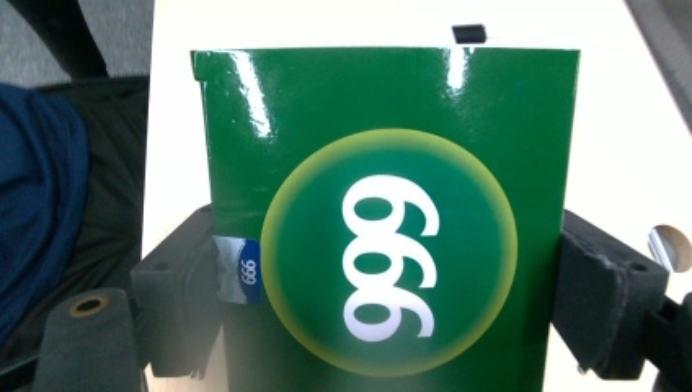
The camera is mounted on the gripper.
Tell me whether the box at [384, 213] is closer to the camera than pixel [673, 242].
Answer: yes
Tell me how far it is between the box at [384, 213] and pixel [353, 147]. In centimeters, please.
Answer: 1.5cm
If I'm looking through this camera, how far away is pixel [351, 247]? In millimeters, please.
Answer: 75mm
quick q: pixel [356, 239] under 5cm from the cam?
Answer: no
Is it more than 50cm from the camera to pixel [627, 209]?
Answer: no
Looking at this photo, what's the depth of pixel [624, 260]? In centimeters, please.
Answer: 6.5cm
